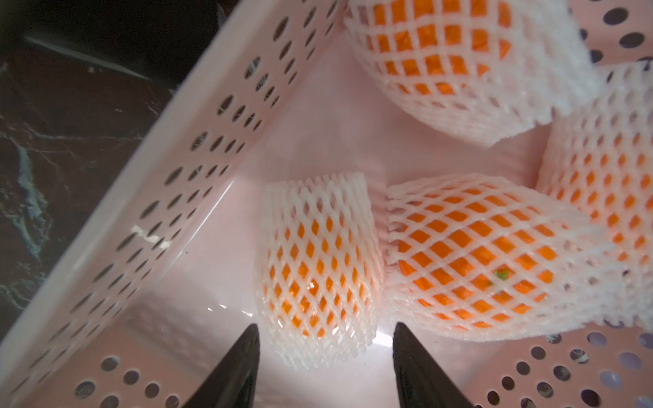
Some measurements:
The remaining forward travel before the fingers are even with the pink basket seen at (197, 169) is 28 millimetres.
The sideways correction needed to align the end effector with the pink basket seen at (197, 169) is 53 millimetres left.
